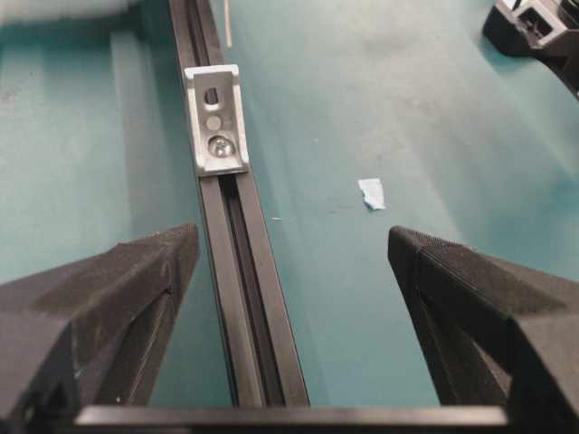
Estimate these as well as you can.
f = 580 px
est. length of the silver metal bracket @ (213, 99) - 3.8 cm.
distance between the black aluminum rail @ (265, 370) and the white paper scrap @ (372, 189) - 12.0 cm.
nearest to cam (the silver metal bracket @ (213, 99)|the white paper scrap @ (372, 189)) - The silver metal bracket.
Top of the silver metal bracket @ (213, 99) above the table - 6.4 cm.
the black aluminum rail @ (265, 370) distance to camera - 16.4 cm.
